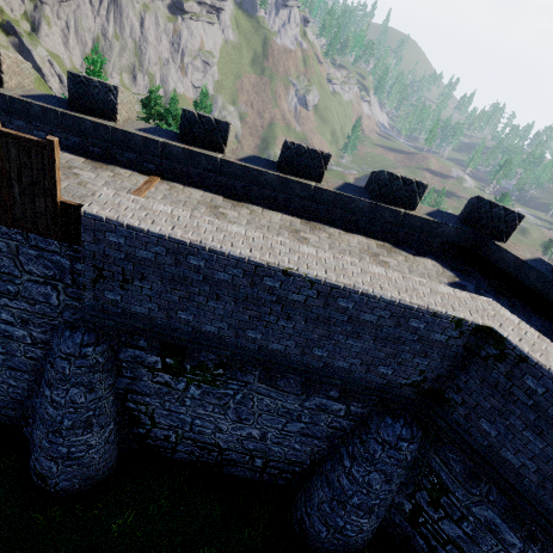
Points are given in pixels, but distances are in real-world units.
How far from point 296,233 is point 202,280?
3622 millimetres

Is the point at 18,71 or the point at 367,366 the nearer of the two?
the point at 367,366

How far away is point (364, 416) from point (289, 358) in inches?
131

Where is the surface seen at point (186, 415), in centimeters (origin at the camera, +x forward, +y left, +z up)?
(1134, 257, -396)

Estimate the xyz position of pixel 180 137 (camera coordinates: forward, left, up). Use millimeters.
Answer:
(10268, 2616, 3812)

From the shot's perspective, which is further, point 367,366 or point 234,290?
point 367,366

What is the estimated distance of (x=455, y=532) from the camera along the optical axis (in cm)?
1010

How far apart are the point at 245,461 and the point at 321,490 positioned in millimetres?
2627

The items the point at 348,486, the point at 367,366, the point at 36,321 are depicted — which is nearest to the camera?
the point at 367,366

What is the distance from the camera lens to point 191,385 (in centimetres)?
1047

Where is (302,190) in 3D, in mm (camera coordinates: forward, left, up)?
(10617, -746, 2436)

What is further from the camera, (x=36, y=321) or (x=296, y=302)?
(x=36, y=321)

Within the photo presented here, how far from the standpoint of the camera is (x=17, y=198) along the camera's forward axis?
7393 mm

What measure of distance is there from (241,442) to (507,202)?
83.7 m

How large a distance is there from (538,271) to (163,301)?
9.66 metres

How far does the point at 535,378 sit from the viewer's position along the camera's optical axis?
7.22m

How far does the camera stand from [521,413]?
759 cm

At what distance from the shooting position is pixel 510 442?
7908 mm

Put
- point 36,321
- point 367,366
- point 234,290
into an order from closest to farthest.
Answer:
point 234,290
point 367,366
point 36,321

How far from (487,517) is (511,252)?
6631 mm

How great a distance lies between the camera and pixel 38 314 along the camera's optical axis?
9.38m

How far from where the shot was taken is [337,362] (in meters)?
8.64

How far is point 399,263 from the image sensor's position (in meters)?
10.6
